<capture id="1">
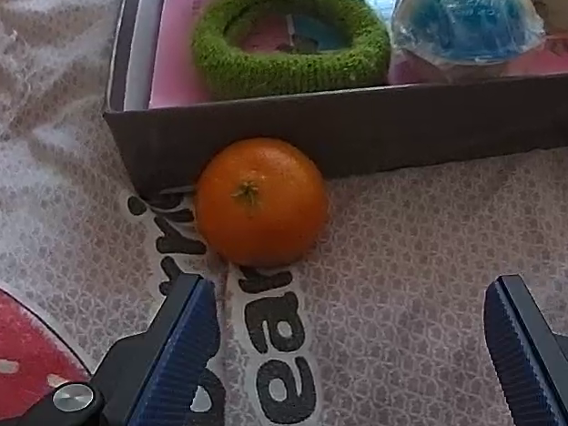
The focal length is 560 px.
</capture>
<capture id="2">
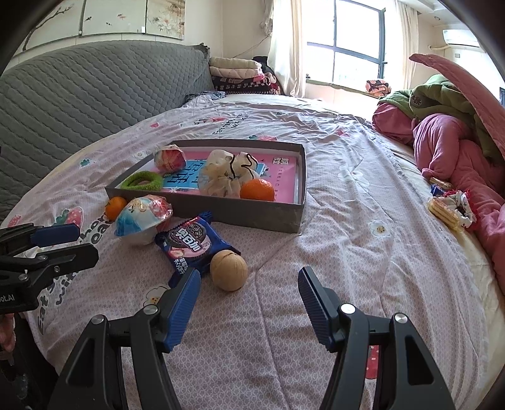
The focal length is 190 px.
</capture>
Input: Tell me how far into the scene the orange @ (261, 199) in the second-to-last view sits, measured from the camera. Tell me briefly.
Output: The orange @ (261, 199) in the second-to-last view lies at roughly 15.0 centimetres from the camera.
